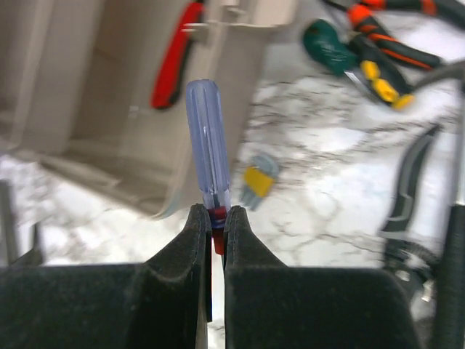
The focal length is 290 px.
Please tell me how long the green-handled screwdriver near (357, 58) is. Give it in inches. About 4.4 in, I think.
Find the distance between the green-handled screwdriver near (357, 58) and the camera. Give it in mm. Its depth is about 257 mm.
